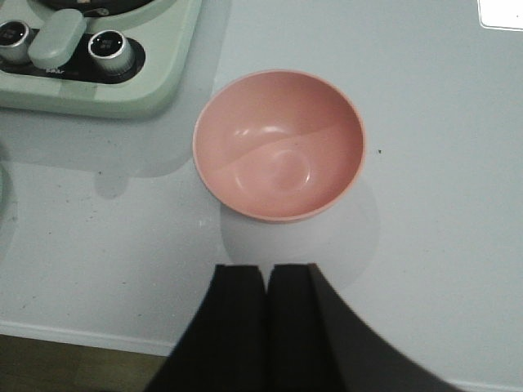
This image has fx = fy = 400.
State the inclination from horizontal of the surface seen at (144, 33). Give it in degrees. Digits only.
2

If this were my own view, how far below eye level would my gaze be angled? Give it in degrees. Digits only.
68

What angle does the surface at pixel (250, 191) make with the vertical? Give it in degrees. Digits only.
67

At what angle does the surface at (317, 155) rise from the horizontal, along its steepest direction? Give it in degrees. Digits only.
9

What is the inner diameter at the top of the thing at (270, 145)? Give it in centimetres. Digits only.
12.5

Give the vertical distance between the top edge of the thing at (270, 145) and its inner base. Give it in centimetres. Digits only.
4.9

